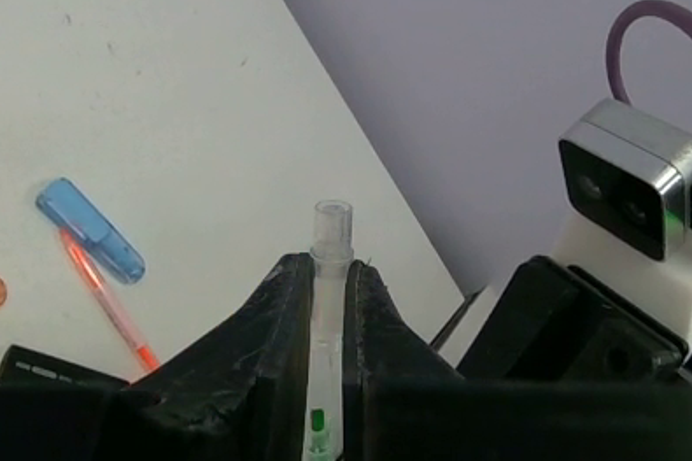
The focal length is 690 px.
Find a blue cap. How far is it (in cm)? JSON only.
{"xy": [62, 202], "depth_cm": 44.2}
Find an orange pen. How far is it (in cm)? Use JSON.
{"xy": [81, 260], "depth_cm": 44.4}
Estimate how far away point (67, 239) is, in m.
0.444
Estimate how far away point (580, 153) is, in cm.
21.9
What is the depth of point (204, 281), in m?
0.515
